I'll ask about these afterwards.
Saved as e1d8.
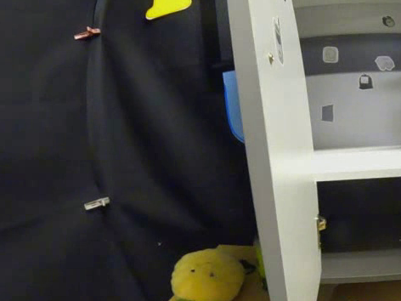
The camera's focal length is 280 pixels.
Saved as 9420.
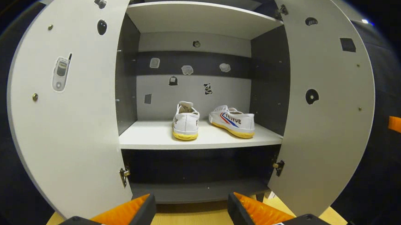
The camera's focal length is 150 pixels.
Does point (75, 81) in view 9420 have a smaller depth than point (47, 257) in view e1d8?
yes

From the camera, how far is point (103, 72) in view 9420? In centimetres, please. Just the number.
23.2

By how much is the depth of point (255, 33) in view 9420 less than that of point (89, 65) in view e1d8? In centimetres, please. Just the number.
43.8

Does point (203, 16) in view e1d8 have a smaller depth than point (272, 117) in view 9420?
no

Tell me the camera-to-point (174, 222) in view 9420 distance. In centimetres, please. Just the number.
35.3

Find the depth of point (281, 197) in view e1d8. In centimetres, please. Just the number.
17.6

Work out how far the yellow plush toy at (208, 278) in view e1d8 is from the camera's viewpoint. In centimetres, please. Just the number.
53.4

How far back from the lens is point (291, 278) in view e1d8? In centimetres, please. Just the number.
18.2

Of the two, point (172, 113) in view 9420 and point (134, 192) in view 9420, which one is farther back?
point (172, 113) in view 9420

